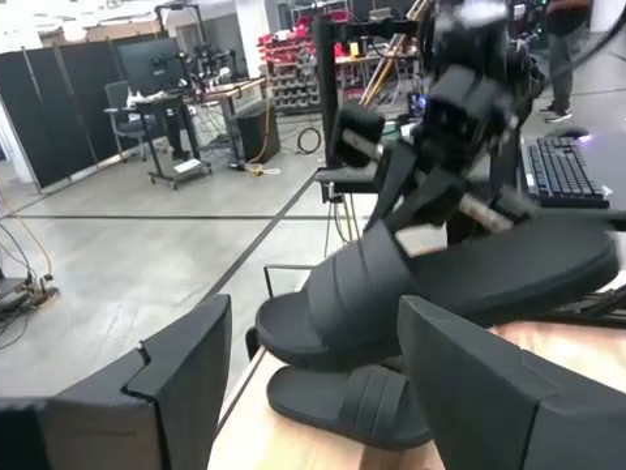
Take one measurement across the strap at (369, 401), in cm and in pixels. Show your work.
Real size ≈ 6.5 cm
Endpoints: (345, 395), (396, 408)
Apparent size = √((396 − 345)² + (408 − 395)²) = 53 px
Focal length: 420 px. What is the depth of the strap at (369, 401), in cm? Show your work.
Distance = focal length × real size ÷ apparent size = 420 × 6.5 ÷ 53 = 51.5 cm
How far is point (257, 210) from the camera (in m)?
3.69
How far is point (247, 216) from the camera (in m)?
3.64
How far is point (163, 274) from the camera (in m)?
2.97
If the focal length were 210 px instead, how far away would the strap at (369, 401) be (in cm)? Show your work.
Distance = focal length × real size ÷ apparent size = 210 × 6.5 ÷ 53 = 25.8 cm
